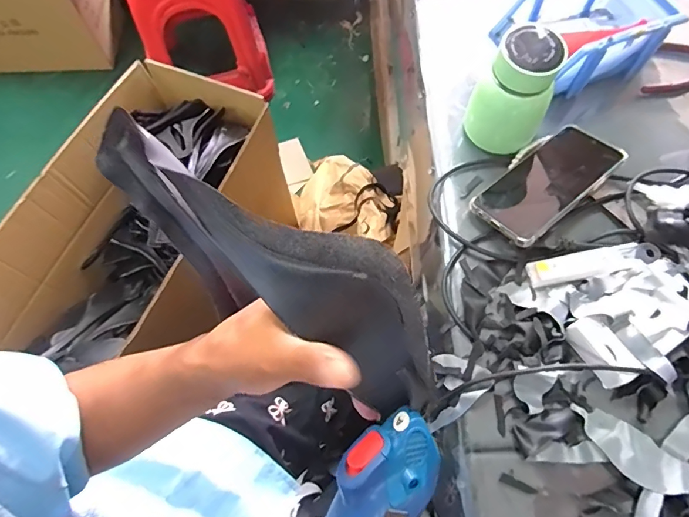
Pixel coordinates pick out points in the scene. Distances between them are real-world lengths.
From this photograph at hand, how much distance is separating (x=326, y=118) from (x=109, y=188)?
0.876 meters

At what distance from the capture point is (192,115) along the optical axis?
0.931 m

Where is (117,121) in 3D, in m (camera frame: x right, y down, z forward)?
(-0.130, -0.078, 0.255)

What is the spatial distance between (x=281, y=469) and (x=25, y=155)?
1.810 metres

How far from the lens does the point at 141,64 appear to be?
0.968m

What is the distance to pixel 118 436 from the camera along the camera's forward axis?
31.2 cm

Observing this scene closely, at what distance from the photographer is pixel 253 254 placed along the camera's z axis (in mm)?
245

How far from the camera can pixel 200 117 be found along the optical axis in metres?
0.913

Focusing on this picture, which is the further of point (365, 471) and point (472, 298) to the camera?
point (472, 298)

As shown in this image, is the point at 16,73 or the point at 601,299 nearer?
the point at 601,299

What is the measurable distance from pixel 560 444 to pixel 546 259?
0.569 ft

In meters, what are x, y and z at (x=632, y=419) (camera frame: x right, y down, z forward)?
(0.259, 0.145, 0.400)

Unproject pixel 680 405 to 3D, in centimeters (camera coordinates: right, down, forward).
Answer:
(30.9, 13.5, 40.8)

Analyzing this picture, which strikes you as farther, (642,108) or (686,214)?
(642,108)

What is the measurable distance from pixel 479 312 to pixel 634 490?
19.2cm

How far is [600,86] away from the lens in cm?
57.7

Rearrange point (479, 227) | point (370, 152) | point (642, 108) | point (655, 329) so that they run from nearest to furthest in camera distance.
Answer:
point (655, 329) < point (479, 227) < point (642, 108) < point (370, 152)

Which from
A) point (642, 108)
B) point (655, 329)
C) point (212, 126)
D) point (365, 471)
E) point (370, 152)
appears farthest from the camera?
point (370, 152)

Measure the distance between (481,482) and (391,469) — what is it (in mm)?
211

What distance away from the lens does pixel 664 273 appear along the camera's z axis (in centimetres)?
41.4

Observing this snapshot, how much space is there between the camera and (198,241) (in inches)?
11.34

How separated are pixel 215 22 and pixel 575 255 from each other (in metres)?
1.846

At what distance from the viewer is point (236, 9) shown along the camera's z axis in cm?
136.8
